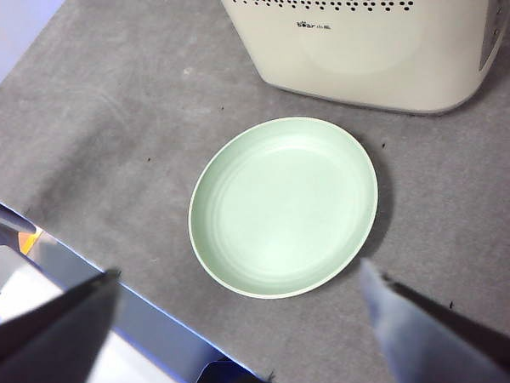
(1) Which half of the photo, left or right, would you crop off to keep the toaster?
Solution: left
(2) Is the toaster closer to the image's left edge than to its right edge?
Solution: no
